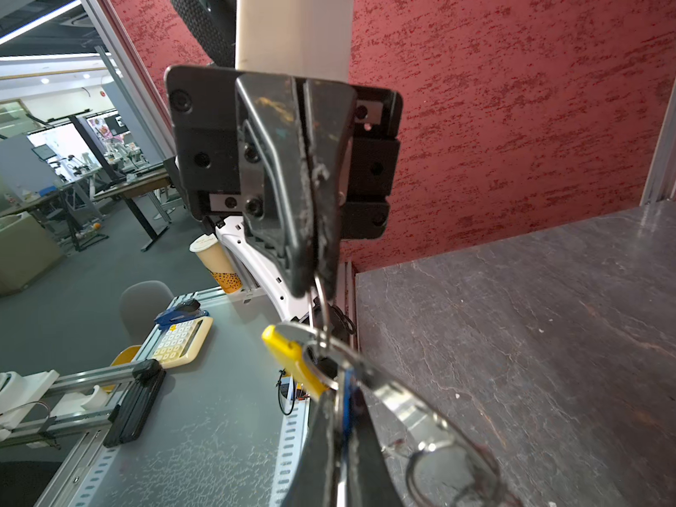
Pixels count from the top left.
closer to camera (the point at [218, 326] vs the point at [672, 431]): The point at [672, 431].
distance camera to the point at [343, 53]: 122 mm.
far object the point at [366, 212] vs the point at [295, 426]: The point at [295, 426].
